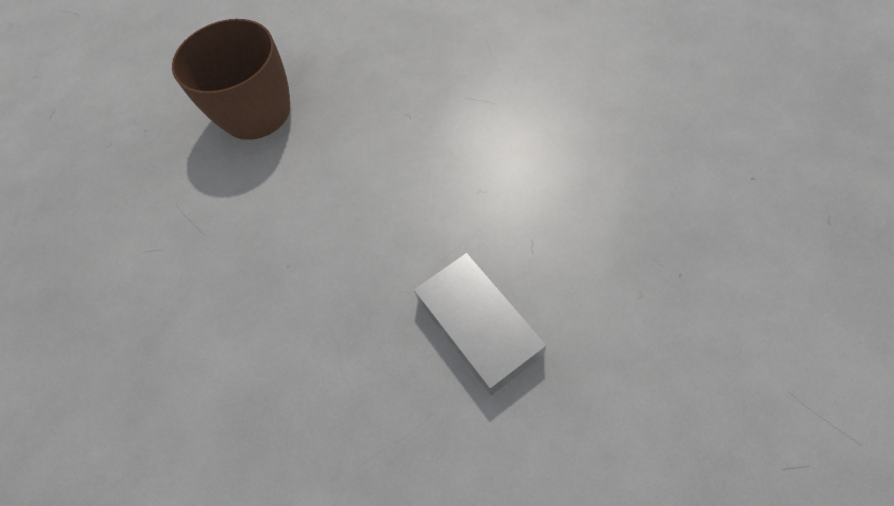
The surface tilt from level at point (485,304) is 0 deg.
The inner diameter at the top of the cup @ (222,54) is 58 millimeters.
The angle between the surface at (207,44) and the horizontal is 88 deg.
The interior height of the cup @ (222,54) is 47 millimeters.
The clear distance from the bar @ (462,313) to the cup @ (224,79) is 150 millimeters.
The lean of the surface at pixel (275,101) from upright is 9 deg.
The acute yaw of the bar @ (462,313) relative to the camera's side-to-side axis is 54 deg.
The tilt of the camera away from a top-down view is 28 deg.
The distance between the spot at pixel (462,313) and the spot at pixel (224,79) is 230 millimeters.
